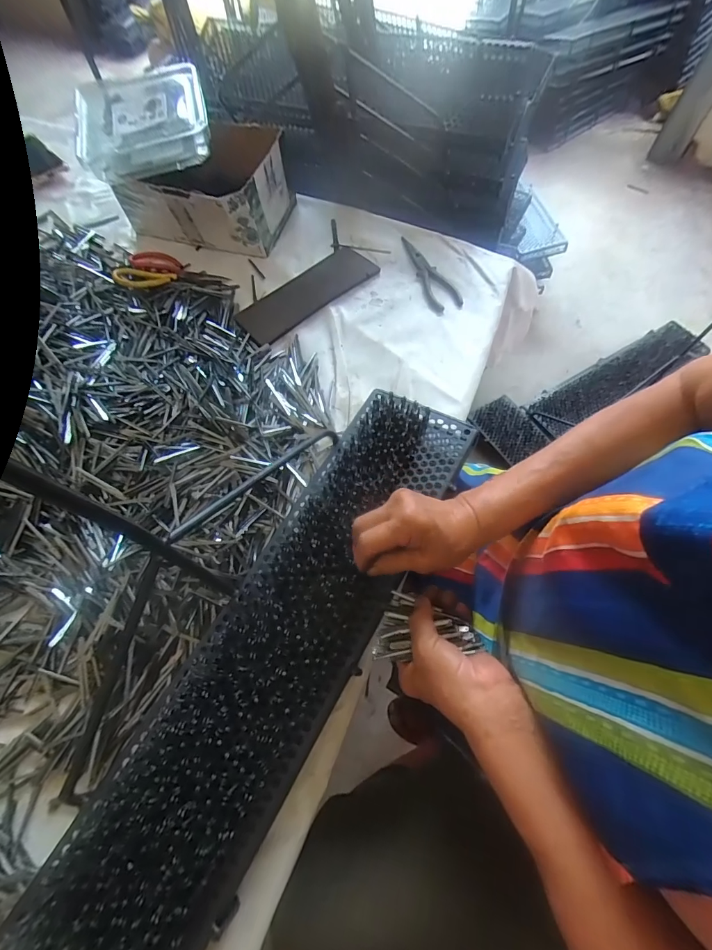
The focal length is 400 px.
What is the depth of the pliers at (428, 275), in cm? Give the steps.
Edge pixels: (401, 241), (462, 306)
Actual size across the view ≈ 15.7 cm
Size in the image = sqrt((462 - 401)^2 + (306 - 241)^2) = 89 px
Depth = focal length * actual size / size in the image = 400 * 15.7 / 89 = 70.6 cm
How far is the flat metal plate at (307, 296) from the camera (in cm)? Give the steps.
Edge pixels: (247, 333), (364, 257)
Actual size across the view ≈ 24.1 cm
Size in the image = sqrt((364 - 247)^2 + (333 - 257)^2) = 140 px
Depth = focal length * actual size / size in the image = 400 * 24.1 / 140 = 68.9 cm
